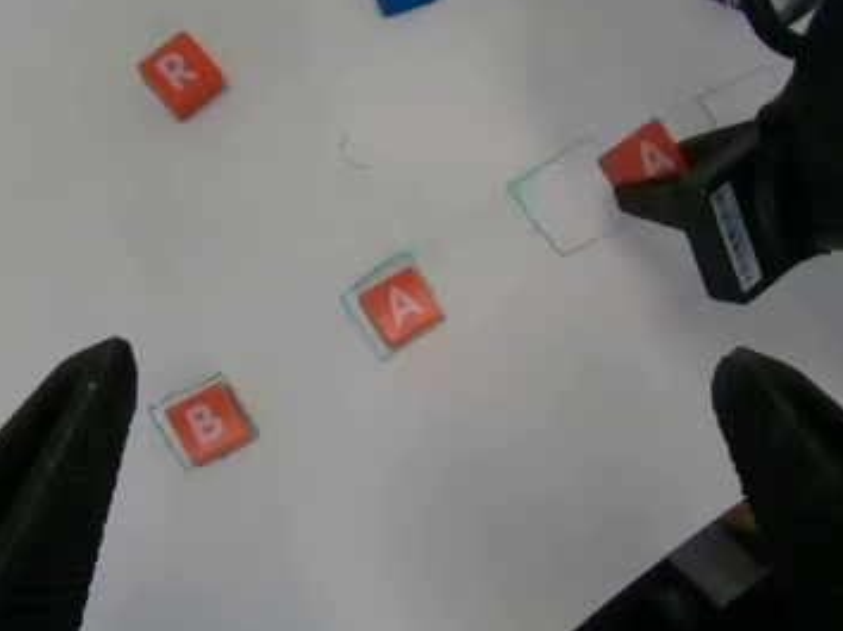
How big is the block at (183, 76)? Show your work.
Physical size ≈ 3.1 cm
Opposite edges: (161, 49), (203, 101)
Apparent size = √((203 − 161)² + (101 − 49)²) = 67 px
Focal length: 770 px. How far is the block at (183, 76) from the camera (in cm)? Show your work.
Distance from the camera = focal length × physical size / apparent size = 770 × 3.1 / 67 = 35.6 cm
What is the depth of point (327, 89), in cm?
39.8
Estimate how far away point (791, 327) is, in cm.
41.8
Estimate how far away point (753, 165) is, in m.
0.26
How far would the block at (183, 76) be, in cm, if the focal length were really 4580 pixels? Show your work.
Distance from the camera = focal length × physical size / apparent size = 4580 × 3.1 / 67 = 211.9 cm
